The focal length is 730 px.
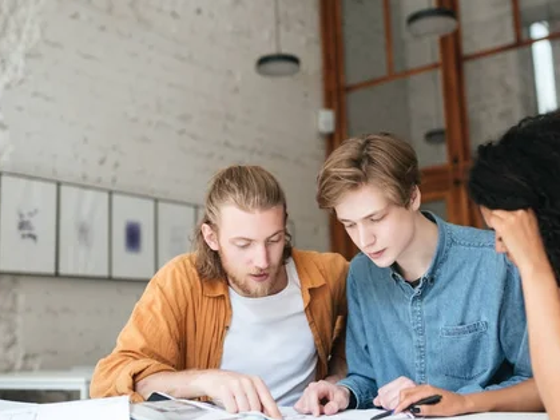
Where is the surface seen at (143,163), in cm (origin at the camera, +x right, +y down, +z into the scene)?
(-88, -30, 477)

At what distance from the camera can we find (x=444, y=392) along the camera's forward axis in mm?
1463

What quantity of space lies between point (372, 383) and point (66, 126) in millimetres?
2978

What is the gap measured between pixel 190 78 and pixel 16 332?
219 centimetres

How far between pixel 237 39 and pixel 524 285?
4720mm

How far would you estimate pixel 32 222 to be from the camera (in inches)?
156

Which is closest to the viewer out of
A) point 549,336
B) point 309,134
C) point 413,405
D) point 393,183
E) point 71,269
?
point 549,336

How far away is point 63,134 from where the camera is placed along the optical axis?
14.0ft

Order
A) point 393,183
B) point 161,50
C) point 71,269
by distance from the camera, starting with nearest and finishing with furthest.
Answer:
point 393,183, point 71,269, point 161,50

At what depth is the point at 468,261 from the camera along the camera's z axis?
184 cm

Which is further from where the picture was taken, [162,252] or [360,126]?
[360,126]

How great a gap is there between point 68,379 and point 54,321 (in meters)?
1.12

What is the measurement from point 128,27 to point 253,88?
4.07 feet

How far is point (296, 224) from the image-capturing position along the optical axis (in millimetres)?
5911

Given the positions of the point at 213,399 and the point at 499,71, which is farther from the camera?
the point at 499,71

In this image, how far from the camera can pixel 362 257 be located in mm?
2047

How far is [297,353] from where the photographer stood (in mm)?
2031

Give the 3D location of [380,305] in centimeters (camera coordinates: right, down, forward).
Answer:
(26, 25, 192)

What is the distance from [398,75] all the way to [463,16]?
27.6 inches

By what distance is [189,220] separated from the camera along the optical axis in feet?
16.2

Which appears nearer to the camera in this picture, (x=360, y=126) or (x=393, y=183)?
(x=393, y=183)

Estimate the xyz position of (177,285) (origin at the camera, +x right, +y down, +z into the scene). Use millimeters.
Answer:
(-274, 201, 1974)

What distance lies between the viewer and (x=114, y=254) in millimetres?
4400
